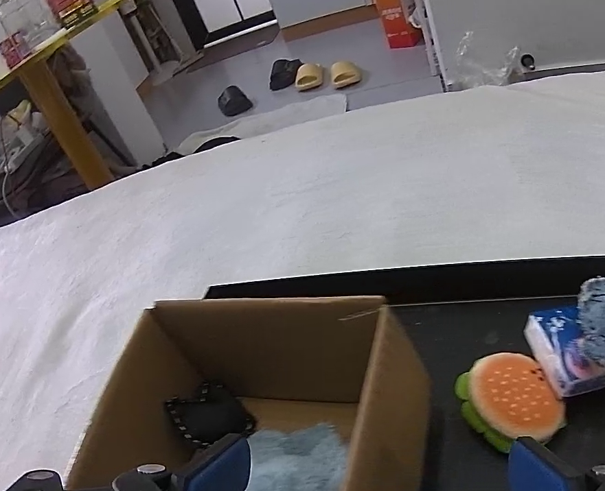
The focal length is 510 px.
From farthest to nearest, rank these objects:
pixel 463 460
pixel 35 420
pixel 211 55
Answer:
pixel 211 55, pixel 35 420, pixel 463 460

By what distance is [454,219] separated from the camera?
1.379 ft

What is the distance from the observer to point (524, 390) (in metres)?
0.239

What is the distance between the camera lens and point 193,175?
0.672m

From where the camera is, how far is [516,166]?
44.3cm

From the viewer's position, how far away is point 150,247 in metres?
0.583

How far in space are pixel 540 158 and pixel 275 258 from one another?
26.5 cm

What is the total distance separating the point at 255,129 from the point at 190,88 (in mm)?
1032

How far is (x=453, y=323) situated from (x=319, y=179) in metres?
0.265

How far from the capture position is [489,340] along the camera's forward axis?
11.94 inches

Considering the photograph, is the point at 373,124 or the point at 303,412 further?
the point at 373,124

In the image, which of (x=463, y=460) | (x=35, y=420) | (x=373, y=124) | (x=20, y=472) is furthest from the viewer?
(x=373, y=124)

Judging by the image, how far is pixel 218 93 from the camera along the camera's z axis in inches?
92.98

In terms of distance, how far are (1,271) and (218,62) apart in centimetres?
234.3

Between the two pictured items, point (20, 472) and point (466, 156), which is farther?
point (466, 156)

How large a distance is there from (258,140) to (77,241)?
28.9cm

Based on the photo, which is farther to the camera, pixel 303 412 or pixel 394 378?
pixel 303 412

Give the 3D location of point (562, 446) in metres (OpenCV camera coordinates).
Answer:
(0.139, 0.106, 0.234)

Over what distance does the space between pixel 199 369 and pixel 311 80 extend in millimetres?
1778

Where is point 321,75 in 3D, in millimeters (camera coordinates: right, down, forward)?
(58, -678, 1966)

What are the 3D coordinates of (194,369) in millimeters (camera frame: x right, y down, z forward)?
(-72, 78, 322)

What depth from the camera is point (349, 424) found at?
28.9cm

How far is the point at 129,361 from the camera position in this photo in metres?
0.275
